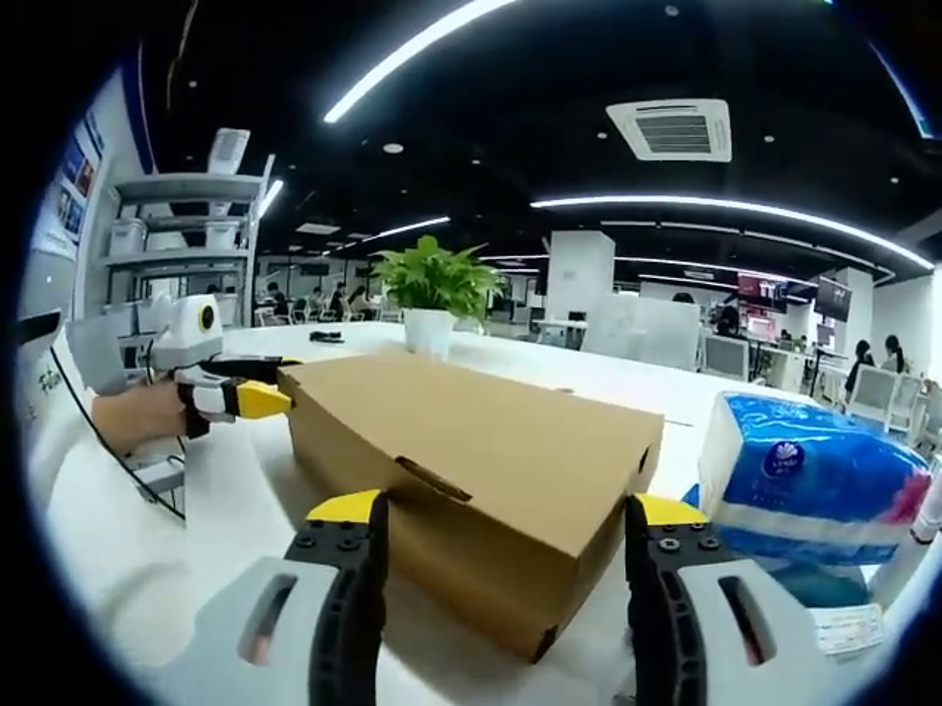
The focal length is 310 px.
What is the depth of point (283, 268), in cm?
488.6
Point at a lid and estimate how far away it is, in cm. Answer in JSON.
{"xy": [545, 459], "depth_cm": 12.0}
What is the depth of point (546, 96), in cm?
180.8
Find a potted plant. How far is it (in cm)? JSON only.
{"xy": [436, 286], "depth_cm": 79.4}
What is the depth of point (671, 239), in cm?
491.6
